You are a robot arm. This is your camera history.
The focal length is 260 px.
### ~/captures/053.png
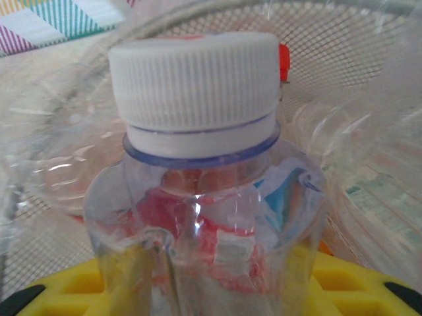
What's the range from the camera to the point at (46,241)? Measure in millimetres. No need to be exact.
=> 153 mm
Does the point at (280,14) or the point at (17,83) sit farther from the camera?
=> The point at (17,83)
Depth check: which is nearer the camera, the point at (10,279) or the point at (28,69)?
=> The point at (10,279)
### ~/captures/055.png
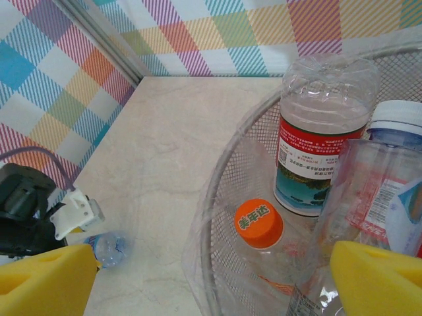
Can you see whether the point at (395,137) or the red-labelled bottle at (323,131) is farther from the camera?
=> The red-labelled bottle at (323,131)
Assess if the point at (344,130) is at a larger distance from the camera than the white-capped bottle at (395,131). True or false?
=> True
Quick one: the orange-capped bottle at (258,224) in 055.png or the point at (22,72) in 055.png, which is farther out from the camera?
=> The point at (22,72) in 055.png
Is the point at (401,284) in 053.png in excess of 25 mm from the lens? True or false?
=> True
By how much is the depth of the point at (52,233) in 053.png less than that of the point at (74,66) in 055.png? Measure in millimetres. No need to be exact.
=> 628 mm
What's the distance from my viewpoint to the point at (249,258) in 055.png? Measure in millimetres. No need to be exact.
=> 196 mm
